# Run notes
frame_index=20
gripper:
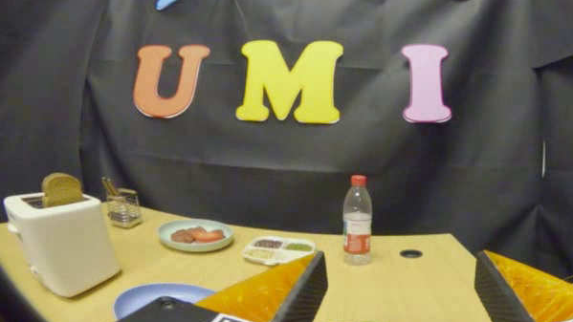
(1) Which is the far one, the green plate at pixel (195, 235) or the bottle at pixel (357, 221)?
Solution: the green plate
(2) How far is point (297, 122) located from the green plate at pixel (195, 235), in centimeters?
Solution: 53.7cm
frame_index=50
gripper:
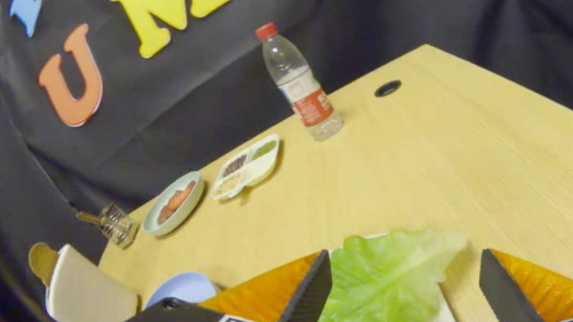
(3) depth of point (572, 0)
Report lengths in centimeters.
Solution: 37.0cm
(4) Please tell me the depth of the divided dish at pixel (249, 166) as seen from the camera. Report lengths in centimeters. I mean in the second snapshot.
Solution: 60.1cm
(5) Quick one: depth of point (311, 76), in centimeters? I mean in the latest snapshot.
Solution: 49.6cm
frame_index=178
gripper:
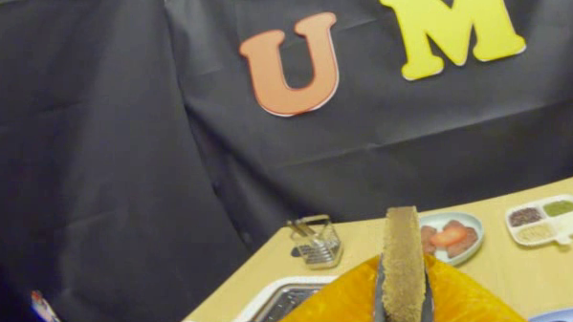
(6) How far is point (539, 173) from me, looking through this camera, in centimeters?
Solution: 64.6cm
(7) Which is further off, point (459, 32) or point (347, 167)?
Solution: point (347, 167)
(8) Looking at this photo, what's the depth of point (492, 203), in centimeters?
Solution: 59.8cm
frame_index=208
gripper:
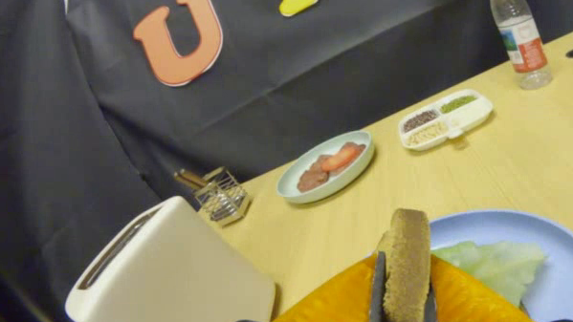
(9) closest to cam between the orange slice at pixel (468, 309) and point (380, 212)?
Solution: the orange slice at pixel (468, 309)
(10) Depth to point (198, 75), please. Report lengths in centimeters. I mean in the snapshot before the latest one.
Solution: 97.5cm
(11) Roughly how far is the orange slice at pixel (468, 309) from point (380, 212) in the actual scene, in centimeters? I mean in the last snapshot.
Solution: 28.8cm
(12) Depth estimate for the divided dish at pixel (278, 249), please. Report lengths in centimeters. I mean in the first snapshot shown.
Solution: 73.5cm
